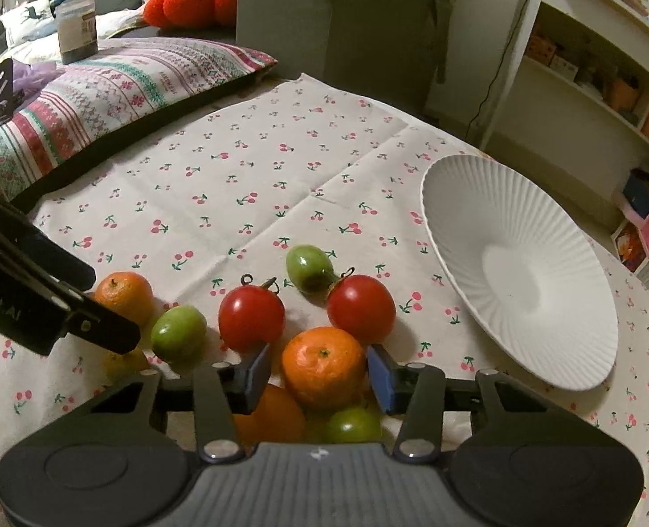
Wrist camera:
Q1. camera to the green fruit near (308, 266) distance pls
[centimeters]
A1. 19.7 centimeters.

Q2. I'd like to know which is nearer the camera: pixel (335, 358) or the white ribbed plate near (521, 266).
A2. Pixel (335, 358).

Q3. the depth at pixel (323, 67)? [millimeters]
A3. 418 millimeters.

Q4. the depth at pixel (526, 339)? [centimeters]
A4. 18.4 centimeters.

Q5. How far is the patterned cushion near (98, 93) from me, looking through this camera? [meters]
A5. 0.260 meters.

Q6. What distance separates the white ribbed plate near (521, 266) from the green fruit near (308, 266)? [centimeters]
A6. 18.4 centimeters.

